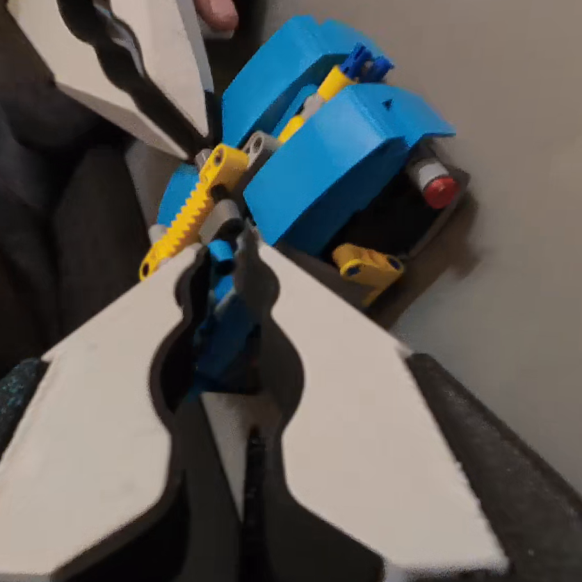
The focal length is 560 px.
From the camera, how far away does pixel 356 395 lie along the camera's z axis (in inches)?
3.48

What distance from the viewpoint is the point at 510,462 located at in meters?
0.08

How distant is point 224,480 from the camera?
23.5cm

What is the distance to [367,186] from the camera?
0.487 ft

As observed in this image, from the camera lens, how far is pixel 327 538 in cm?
6.7

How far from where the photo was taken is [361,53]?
15.3 cm

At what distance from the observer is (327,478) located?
0.243ft

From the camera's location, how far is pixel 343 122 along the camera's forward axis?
0.471 ft

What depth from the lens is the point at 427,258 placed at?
0.596 feet
